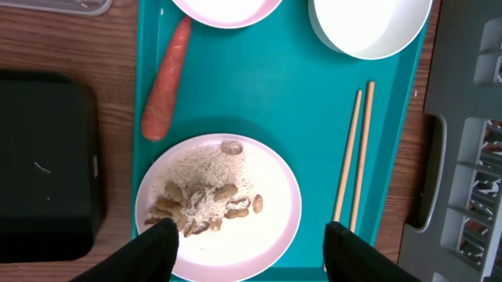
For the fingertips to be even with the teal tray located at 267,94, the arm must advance 21.0 cm.
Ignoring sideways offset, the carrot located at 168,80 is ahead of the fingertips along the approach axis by 17.8 cm.
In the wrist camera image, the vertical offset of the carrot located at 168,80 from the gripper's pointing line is 1.7 cm up.
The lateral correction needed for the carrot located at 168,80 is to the left.
